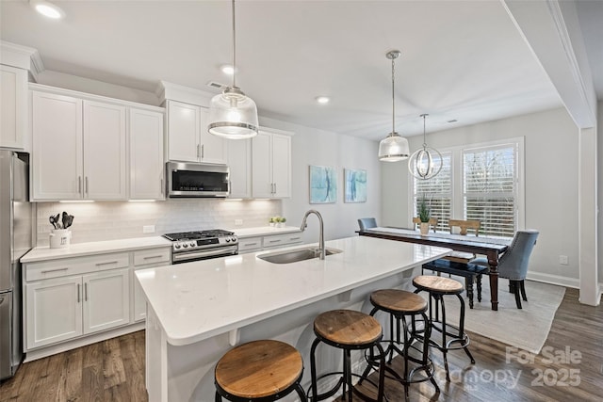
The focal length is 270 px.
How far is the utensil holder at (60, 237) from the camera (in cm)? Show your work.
Edge pixels: (49, 238), (71, 238)
Real size ≈ 21.5 cm
Apparent size = 71 - 49 = 22 px
Depth = focal length × real size / apparent size = 270 × 21.5 / 22 = 263.9 cm
